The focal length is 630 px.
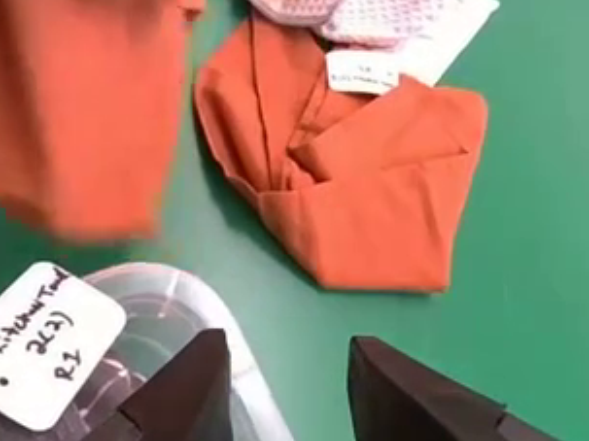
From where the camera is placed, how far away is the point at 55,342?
18.0 cm

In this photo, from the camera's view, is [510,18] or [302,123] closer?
[302,123]

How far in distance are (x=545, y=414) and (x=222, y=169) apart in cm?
24.9

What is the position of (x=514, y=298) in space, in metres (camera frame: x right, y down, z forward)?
(0.141, 0.051, 0.422)

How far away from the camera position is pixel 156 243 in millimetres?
365

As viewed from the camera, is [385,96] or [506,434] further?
[385,96]

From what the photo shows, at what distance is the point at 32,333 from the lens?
0.178 meters

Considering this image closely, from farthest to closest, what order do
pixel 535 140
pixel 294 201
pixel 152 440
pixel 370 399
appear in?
1. pixel 535 140
2. pixel 294 201
3. pixel 370 399
4. pixel 152 440

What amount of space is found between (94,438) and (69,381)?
12.2 cm

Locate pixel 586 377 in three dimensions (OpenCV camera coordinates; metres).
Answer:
(0.185, 0.101, 0.415)

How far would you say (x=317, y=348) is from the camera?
0.370m

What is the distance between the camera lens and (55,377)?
0.176 m

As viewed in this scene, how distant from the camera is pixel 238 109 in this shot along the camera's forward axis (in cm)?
40.0

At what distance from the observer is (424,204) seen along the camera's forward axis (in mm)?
397

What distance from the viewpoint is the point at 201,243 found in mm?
373

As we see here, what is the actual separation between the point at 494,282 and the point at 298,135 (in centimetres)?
15.9

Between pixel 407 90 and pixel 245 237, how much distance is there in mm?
147

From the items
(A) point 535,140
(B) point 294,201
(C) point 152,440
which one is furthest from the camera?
(A) point 535,140

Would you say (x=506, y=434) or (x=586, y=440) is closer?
(x=506, y=434)

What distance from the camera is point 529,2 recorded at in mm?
527

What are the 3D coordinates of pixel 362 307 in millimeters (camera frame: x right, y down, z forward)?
(40, 54, 388)

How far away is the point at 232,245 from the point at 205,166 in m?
0.054

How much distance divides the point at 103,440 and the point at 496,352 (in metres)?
0.373
